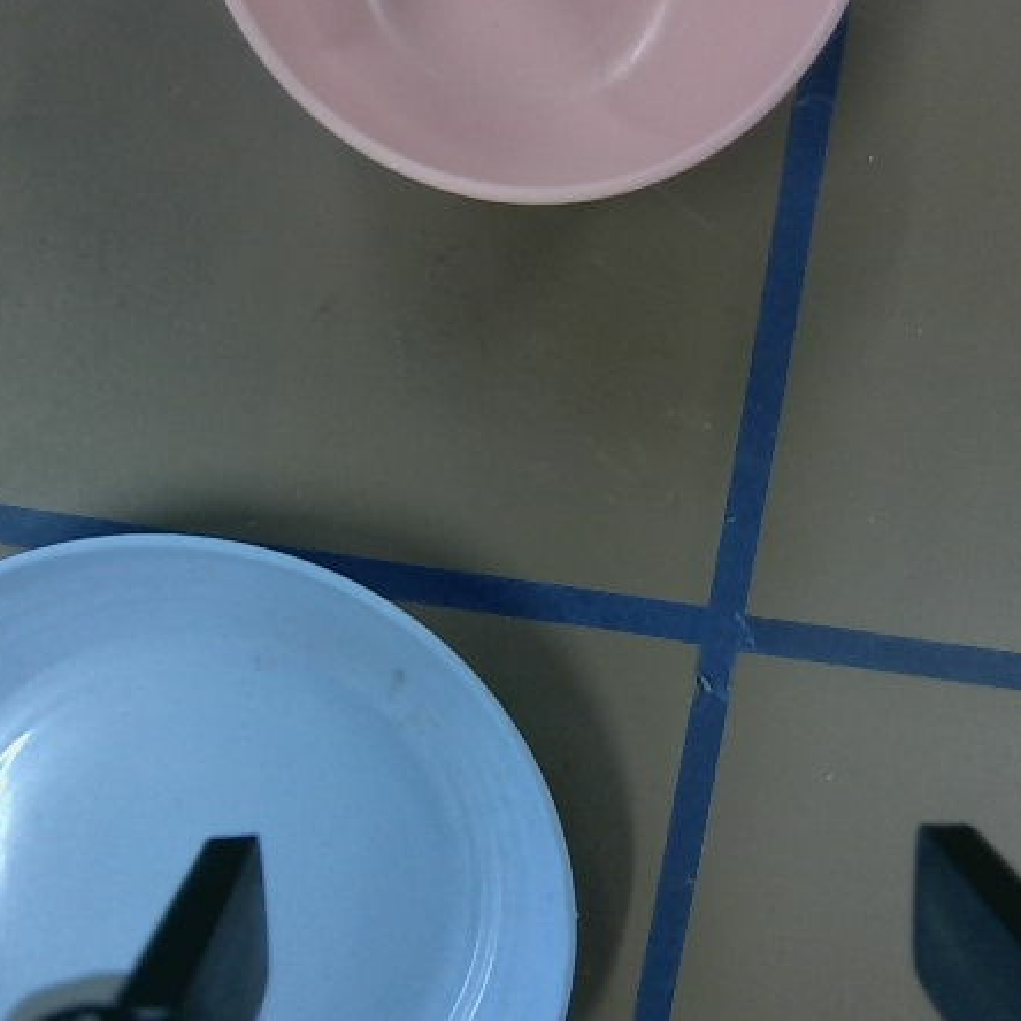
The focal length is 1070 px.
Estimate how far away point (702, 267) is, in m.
0.269
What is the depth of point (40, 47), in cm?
25.7
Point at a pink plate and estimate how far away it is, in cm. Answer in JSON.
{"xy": [536, 60], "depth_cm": 25.3}
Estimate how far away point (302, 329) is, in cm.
26.7
